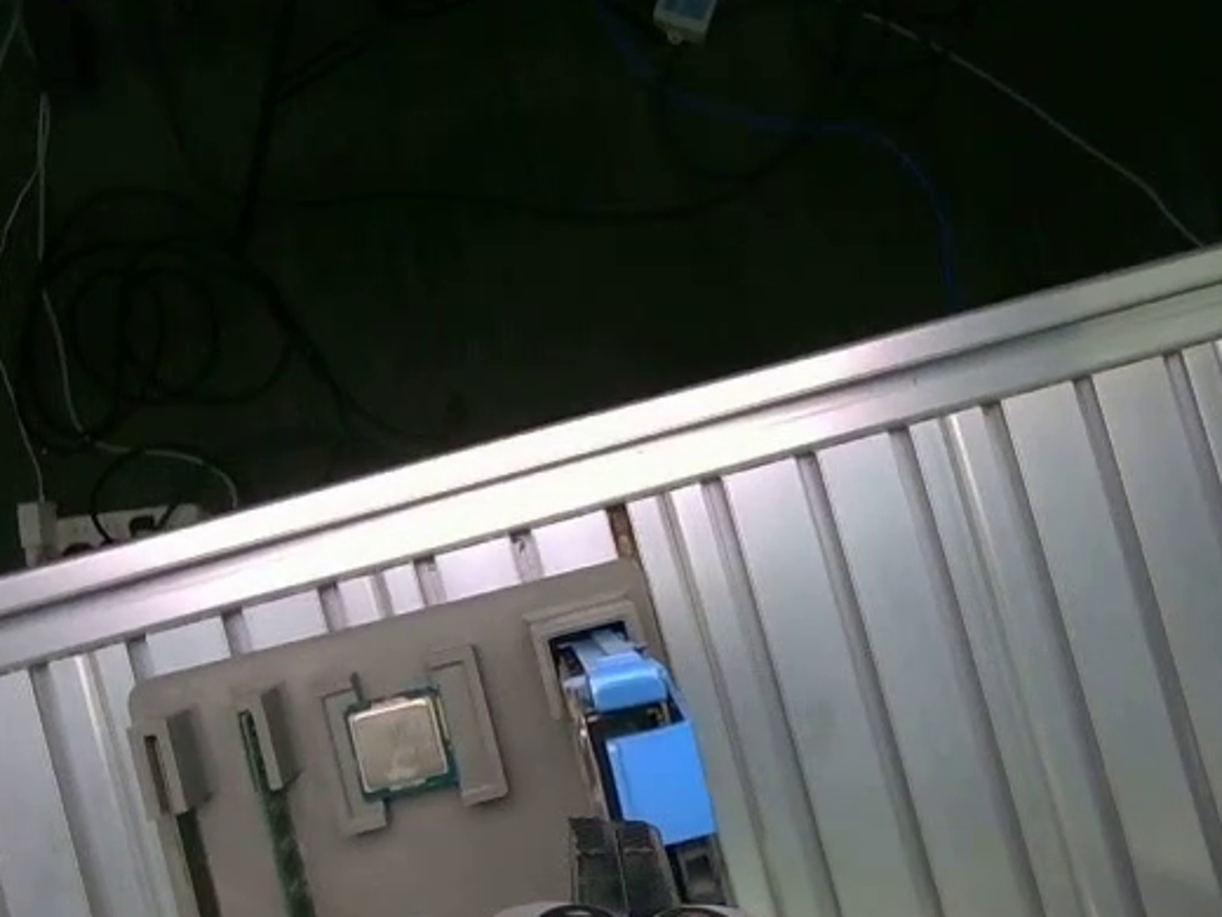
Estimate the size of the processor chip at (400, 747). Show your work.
True size ≈ 3.6 cm
Opposite edges: (390, 700), (411, 792)
Apparent size = √((411 - 390)² + (792 - 700)²) = 94 px
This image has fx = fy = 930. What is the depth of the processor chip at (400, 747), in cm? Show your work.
Distance from the camera = focal length · true size / apparent size = 930 · 3.6 / 94 = 35.6 cm
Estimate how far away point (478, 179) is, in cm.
121.7
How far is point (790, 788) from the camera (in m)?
0.37
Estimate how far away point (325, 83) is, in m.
1.22
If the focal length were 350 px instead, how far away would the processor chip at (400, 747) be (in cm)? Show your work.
Distance from the camera = focal length · true size / apparent size = 350 · 3.6 / 94 = 13.4 cm
